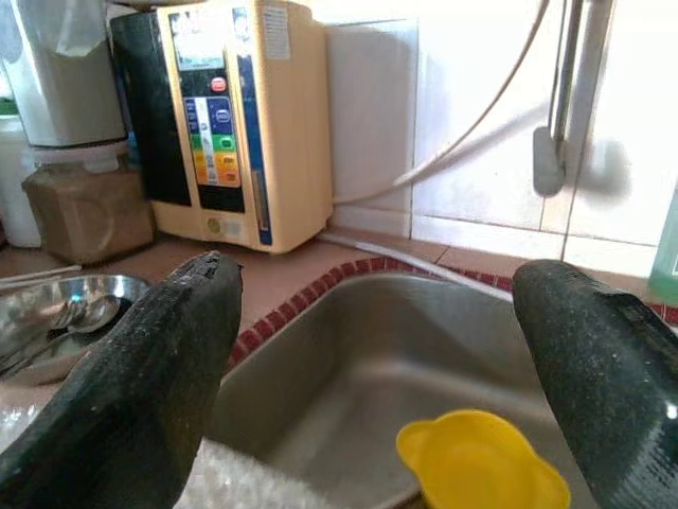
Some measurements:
Operator: farther from camera: the spot at pixel (161,102) or the yellow cup @ (482,471)?
Robot: The spot at pixel (161,102)
Operator: Compute the depth of the spot at pixel (434,361) in camera coordinates. I need it in metres.
Robot: 0.529 metres
Operator: camera to the spot at pixel (616,45) distance pls
I need it in metres.
Robot: 0.409 metres
Operator: Straight-line distance, the spot at pixel (282,252) to the yellow cup @ (482,471)? I need it in metres.
Robot: 0.311 metres
Operator: What's the distance to the spot at pixel (282,252) from the camera position? I need it in metres.
Robot: 0.505 metres
Operator: The spot at pixel (459,228) is how far from the camera? I need it in metres.
Robot: 0.551 metres
Operator: what is distance of the spot at pixel (22,183) to the camera
I need it in metres.
Robot: 0.516 metres
Operator: how far the spot at pixel (22,183) from the spot at pixel (459,228)
I need it in metres.
Robot: 0.550 metres
